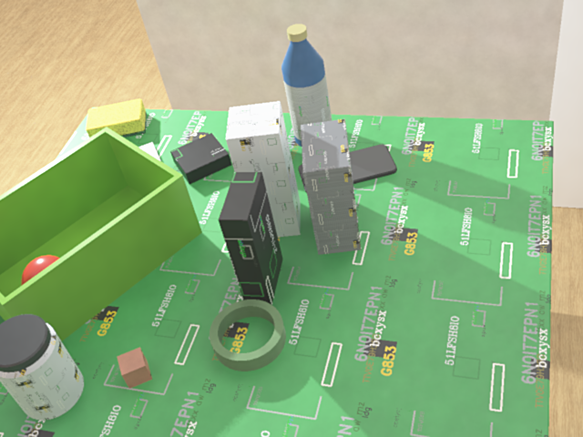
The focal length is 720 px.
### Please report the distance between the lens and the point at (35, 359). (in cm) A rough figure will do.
84 centimetres.

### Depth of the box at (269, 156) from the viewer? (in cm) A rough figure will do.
About 97 centimetres.

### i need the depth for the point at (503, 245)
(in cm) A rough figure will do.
About 101 centimetres from the camera.

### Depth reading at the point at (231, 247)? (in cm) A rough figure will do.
The depth is 91 centimetres.

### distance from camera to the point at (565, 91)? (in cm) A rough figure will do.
Its depth is about 196 centimetres.

